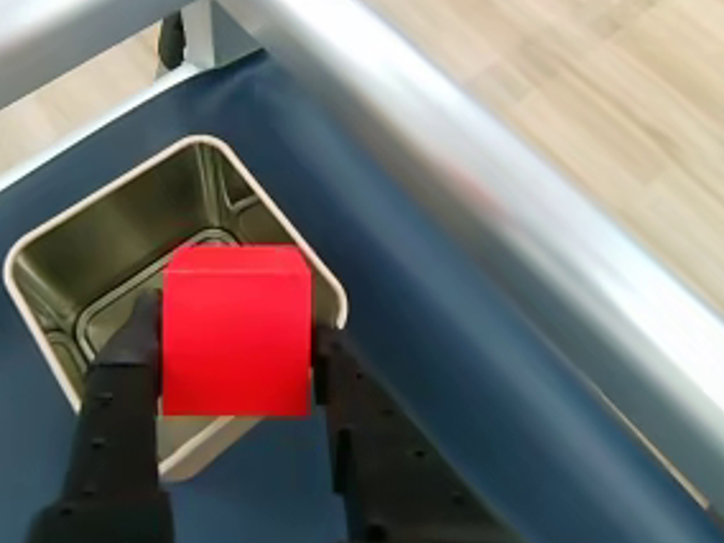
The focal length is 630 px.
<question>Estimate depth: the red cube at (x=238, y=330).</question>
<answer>14.0 cm</answer>
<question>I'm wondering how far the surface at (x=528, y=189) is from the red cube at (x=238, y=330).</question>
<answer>9.3 cm</answer>
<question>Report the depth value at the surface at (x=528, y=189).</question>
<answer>18.4 cm</answer>
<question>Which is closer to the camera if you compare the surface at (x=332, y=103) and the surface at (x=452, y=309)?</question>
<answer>The surface at (x=332, y=103)</answer>
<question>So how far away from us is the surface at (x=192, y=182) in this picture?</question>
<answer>21.1 cm</answer>
